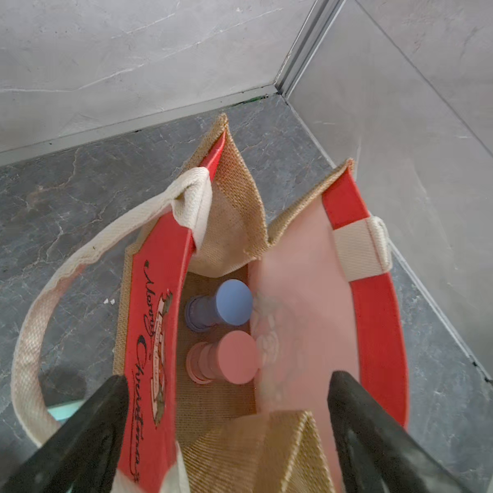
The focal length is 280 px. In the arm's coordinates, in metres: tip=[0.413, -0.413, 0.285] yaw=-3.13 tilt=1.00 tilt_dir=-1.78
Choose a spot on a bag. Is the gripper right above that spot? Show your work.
Bag: pixel (343, 296)
Spot straight below the gripper: (155, 393)
Error right in the image ~ 0.110 m
Error up in the image ~ 0.059 m
Image right, in the arm's axes = (cos(yaw), sin(yaw)) = (cos(-3.13), sin(-3.13)) = (-1.000, -0.012)
Image up, in the arm's axes = (-sin(yaw), cos(yaw)) = (0.012, -1.000)
Move = error right * image right + error up * image up = 0.110 * (-1.000, -0.012) + 0.059 * (0.012, -1.000) = (-0.109, -0.060) m
Goal = tip + move = (0.413, -0.413) + (-0.109, -0.060) = (0.304, -0.473) m
Distance to move = sqrt((-0.109)**2 + (-0.060)**2) = 0.124 m
Lined up (within 0.02 m)? 0.124 >= 0.02, so no
